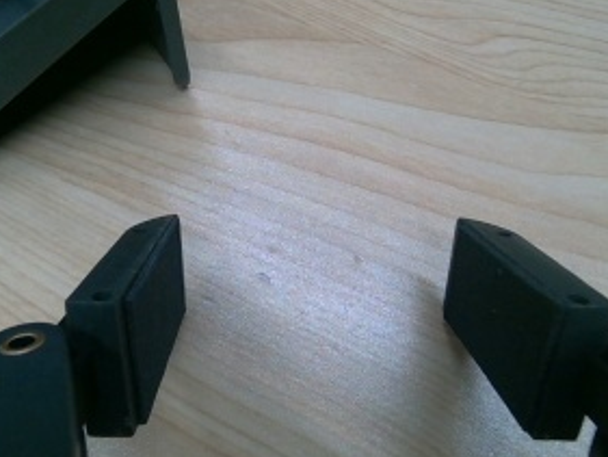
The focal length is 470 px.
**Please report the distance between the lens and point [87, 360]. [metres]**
0.064 m

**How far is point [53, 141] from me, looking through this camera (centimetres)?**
12.9 cm

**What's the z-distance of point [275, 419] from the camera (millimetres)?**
97 mm

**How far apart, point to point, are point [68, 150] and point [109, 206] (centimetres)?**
2.3 cm

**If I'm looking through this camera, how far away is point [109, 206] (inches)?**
4.7 in

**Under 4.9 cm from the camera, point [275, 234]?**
No

